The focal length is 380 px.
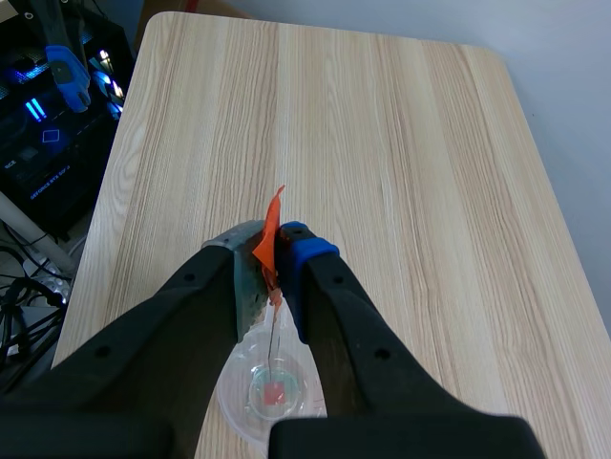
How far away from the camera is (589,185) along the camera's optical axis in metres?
0.72

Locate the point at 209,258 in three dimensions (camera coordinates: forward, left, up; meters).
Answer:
(0.098, 0.027, -0.008)

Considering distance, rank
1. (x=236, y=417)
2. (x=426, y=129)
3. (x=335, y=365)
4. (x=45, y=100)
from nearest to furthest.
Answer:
1. (x=335, y=365)
2. (x=236, y=417)
3. (x=426, y=129)
4. (x=45, y=100)

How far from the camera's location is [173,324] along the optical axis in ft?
0.24

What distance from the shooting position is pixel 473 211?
497 mm

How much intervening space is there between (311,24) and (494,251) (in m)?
0.65

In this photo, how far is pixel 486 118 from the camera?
0.58 m

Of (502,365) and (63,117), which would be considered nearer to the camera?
(502,365)

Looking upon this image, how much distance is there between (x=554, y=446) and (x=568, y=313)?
0.15 m

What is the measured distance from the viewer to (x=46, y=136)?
1.00m

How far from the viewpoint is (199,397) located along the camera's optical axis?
0.284ft

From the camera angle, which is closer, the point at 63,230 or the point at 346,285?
the point at 346,285

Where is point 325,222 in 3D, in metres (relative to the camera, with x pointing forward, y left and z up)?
(0.460, -0.017, 0.006)

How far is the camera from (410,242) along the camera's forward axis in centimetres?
46.4

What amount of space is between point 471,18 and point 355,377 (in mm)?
754

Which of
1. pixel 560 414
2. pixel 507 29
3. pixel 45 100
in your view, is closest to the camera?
pixel 560 414

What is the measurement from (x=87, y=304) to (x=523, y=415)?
46.7 centimetres

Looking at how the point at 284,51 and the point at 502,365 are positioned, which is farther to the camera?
the point at 284,51

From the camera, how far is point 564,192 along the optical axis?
2.508 ft

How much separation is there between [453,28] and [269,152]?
447 mm

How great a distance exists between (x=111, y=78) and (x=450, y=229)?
1009 mm

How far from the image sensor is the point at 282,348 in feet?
1.26

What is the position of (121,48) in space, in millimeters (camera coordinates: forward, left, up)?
(948, 487, 459)
